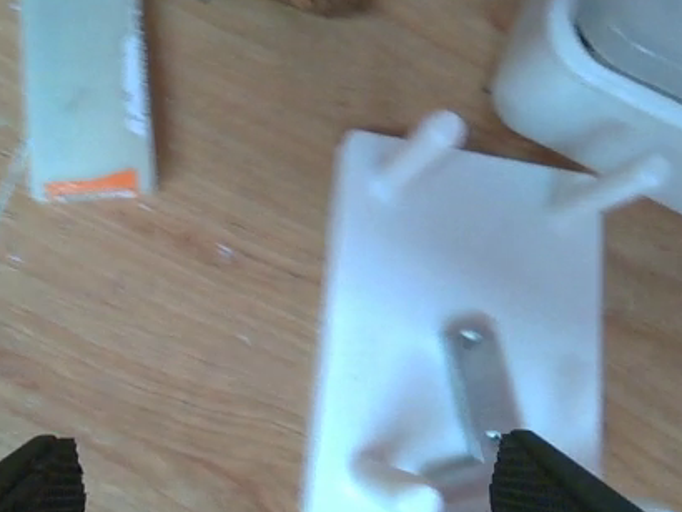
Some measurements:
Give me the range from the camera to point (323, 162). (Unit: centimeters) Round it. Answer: 29 centimetres.
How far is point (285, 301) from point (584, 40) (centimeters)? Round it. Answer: 15 centimetres.
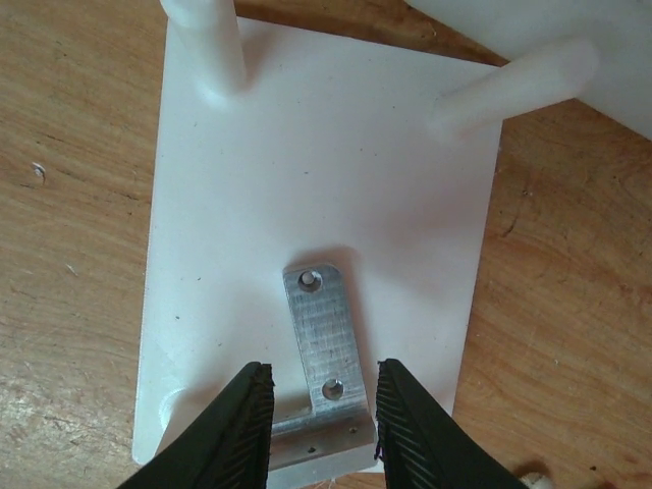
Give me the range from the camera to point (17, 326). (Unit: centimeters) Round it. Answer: 15 centimetres.
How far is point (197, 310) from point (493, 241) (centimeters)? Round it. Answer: 12 centimetres.
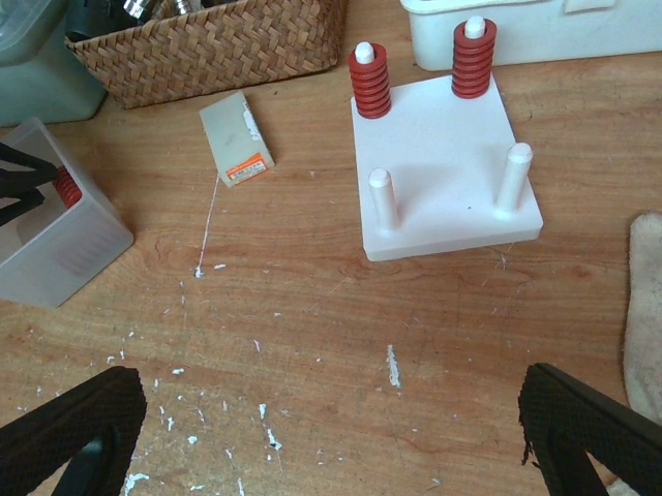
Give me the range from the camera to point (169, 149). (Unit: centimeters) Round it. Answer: 41 centimetres.
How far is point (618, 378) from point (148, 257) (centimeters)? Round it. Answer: 35 centimetres.
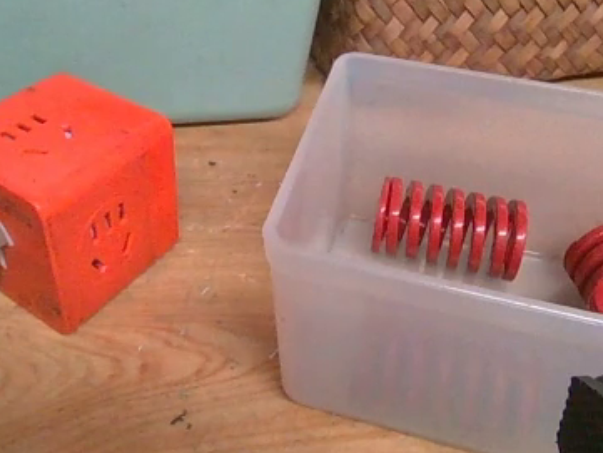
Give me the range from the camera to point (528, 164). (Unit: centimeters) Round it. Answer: 24 centimetres.
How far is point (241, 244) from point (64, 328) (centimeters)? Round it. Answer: 8 centimetres.
